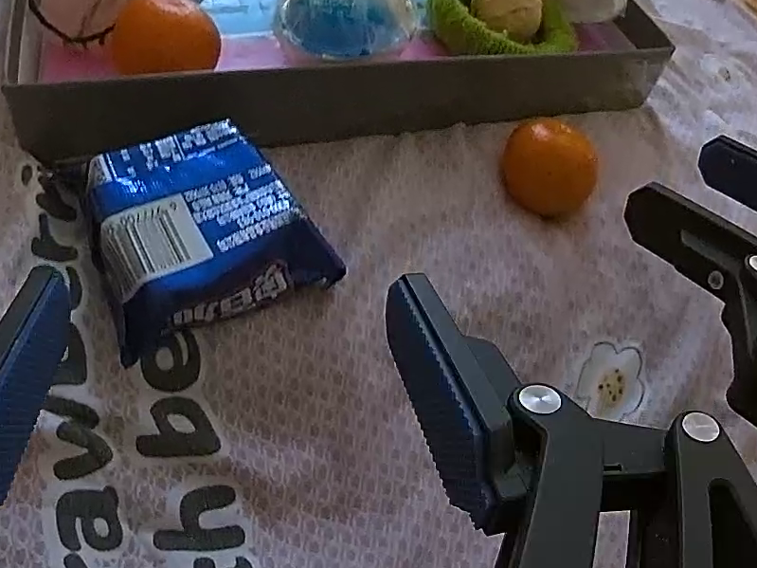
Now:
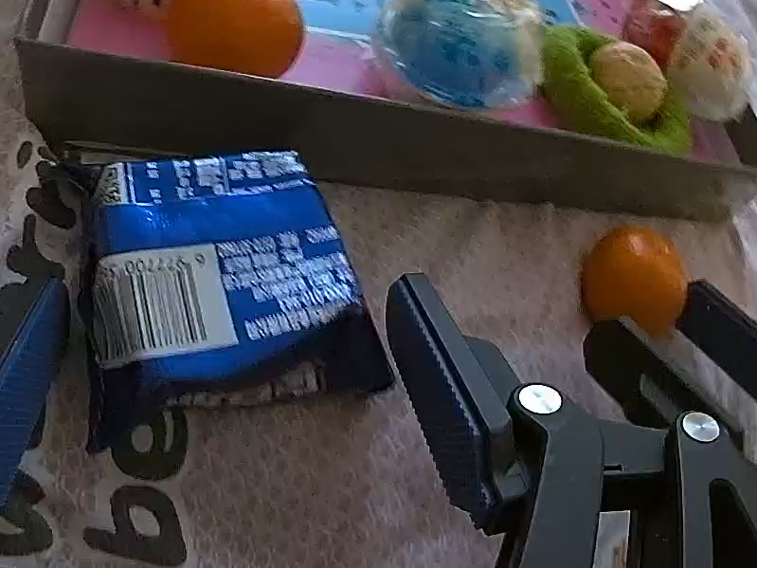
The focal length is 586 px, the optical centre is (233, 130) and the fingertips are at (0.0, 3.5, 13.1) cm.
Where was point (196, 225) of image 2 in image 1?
[165, 184]
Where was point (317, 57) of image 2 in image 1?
[239, 56]
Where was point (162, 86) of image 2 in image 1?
[119, 101]
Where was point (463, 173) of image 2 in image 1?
[375, 112]
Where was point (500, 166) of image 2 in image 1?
[405, 100]
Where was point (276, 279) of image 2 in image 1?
[232, 208]
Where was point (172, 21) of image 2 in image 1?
[116, 53]
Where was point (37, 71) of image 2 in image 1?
[23, 110]
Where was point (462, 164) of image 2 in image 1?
[372, 105]
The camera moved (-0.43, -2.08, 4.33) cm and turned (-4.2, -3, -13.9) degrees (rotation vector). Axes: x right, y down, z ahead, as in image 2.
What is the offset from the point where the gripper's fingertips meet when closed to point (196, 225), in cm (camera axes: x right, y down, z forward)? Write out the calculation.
Match in image 1: (165, 184)
Lens distortion: small
With the camera's turn undone = (165, 184) rotated by (4.2, 3, 13.9) degrees = (190, 127)
Parallax in y = 127 - 225 = -98 px
Pixels from centre = 127 - 130 = -3 px
Depth = (focal length × move down - pixels from centre × move ahead) / parallax = (586 × (-2.08) - (-3) × 4.33) / (-98) = (-1218.88 - (-12.99)) / (-98) = -1205.89 / (-98) = 12.3 cm
Right of the camera = (x - centre x) × depth / focal length = (196 - 233) × 12.3 / 586 = -0.8 cm
Down from the camera = (y - centre y) × depth / focal length = (225 - 130) × 12.3 / 586 = 2.0 cm
Offset = (right, down, depth) - fingertips = (-0.8, 2.0, 12.3) - (0.0, 3.5, 13.1) = (-0.8, -1.5, -0.8) cm
Between the fingers? maybe
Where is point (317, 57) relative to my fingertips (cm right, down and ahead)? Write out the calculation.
Match in image 1: (239, 56)
Lens distortion: small
With the camera's turn undone = (239, 56) rotated by (4.2, 3, 13.9) degrees = (293, 19)
Parallax in y = 19 - 57 = -38 px
Pixels from centre = 19 - 130 = -111 px
Depth = (focal length × move down - pixels from centre × move ahead) / parallax = (586 × (-2.08) - (-111) × 4.33) / (-38) = (-1218.88 - (-480.63)) / (-38) = -738.25 / (-38) = 19.4 cm
Right of the camera = (x - centre x) × depth / focal length = (317 - 233) × 19.4 / 586 = 2.8 cm
Down from the camera = (y - centre y) × depth / focal length = (57 - 130) × 19.4 / 586 = -2.4 cm
Offset = (right, down, depth) - fingertips = (2.8, -2.4, 19.4) - (0.0, 3.5, 13.1) = (2.8, -5.9, 6.3) cm
Between the fingers? no
